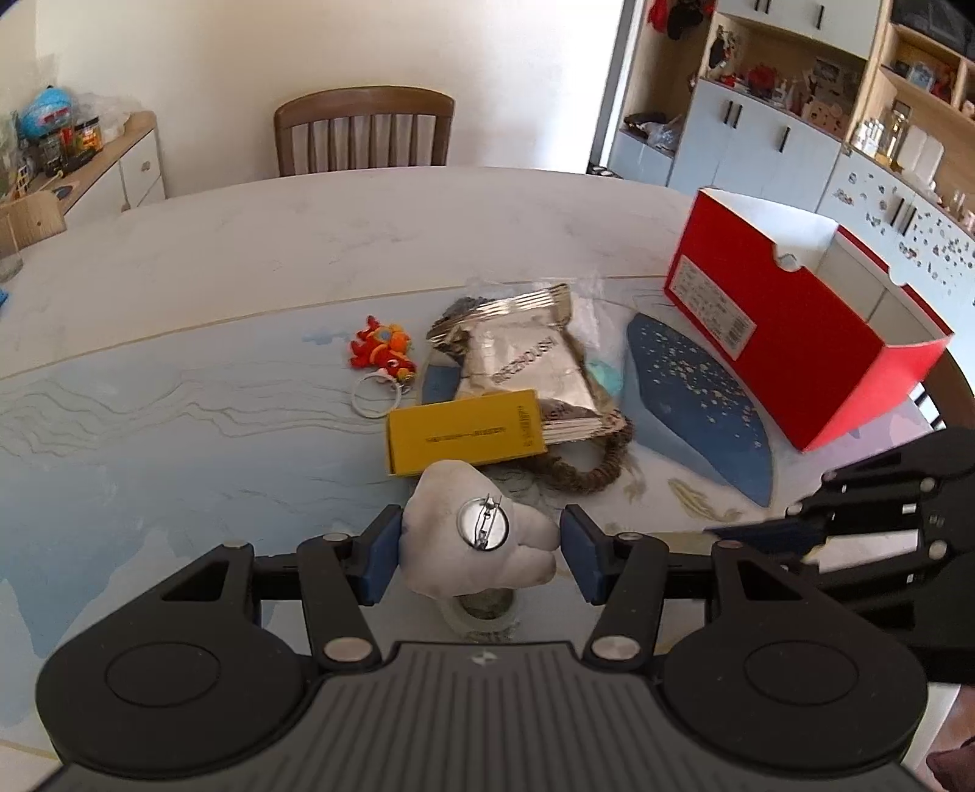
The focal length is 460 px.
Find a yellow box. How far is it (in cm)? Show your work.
Pixel: (464, 442)
Edge pixels: (386, 445), (540, 420)
Size in pixels = √((540 - 386)² + (445 - 420)²) = 156 px
Real size ≈ 7.2 cm
Depth = focal length · real size / size in pixels = 460 · 7.2 / 156 = 21.2 cm
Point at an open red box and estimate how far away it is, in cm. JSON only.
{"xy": [793, 342], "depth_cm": 27.5}
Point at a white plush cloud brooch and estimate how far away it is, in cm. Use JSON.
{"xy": [476, 540], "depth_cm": 13.3}
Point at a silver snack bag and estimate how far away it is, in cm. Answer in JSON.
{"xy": [524, 372], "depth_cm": 24.8}
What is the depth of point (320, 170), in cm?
101.8
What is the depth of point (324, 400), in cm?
26.1
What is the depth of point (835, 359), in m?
0.241
